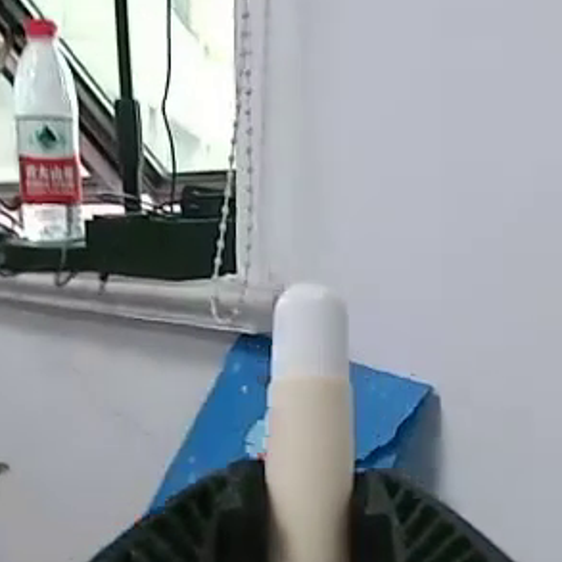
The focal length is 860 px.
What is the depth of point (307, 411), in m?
0.129
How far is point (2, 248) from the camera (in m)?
0.946
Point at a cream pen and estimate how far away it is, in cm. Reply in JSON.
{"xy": [307, 488], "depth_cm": 12.7}
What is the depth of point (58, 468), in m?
0.869
